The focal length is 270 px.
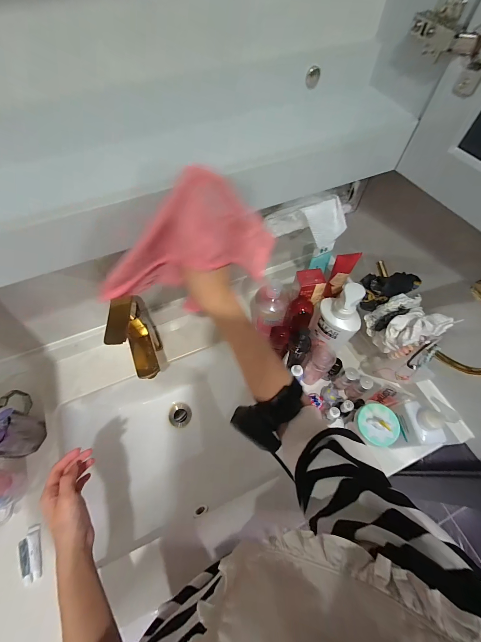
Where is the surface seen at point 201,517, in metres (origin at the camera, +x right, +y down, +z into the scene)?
(-0.072, 0.363, 0.491)

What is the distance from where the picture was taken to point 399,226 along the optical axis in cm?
51.2

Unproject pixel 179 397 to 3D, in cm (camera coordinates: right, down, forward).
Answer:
(-16.3, 20.5, 71.2)

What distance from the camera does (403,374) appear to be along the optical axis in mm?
455

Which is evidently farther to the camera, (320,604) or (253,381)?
(253,381)

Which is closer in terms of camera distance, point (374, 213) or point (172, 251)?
point (172, 251)

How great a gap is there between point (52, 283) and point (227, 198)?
1.191 feet

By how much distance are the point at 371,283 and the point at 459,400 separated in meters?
0.427

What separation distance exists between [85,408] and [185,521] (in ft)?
1.077

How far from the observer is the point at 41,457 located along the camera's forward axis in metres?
0.515

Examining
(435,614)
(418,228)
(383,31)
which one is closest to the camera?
(435,614)

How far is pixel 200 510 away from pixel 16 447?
35.2 cm

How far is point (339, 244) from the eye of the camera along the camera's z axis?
0.611 metres

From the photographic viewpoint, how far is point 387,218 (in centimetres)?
52.6

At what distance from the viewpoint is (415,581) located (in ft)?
0.494

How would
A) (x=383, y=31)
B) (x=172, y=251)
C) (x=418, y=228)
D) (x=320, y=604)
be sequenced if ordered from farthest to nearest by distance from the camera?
1. (x=418, y=228)
2. (x=383, y=31)
3. (x=172, y=251)
4. (x=320, y=604)

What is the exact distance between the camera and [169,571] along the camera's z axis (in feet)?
1.410

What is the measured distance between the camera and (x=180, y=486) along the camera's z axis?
570 millimetres

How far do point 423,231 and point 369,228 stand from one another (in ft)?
0.357

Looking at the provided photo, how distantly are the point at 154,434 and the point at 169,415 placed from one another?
0.055m

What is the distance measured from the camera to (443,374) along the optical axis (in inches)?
25.11

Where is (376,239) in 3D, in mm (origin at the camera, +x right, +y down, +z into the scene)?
(284, -170, 556)

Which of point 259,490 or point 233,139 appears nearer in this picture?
point 233,139
